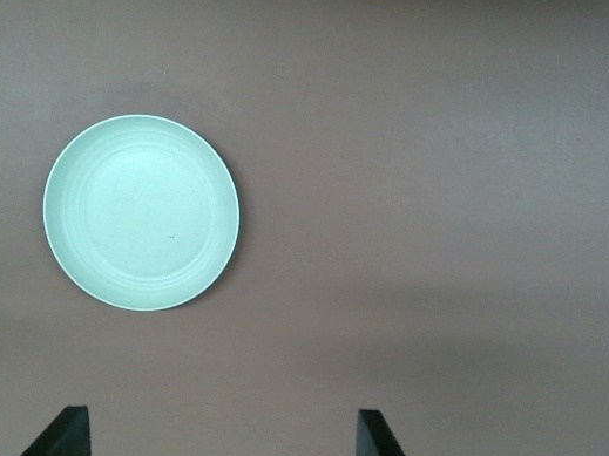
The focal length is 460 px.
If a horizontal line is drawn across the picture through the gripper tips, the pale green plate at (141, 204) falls above it.
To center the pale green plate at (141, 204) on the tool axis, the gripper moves 0.124 meters left and 0.074 meters up.
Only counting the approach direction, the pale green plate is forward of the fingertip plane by 0.389 meters.
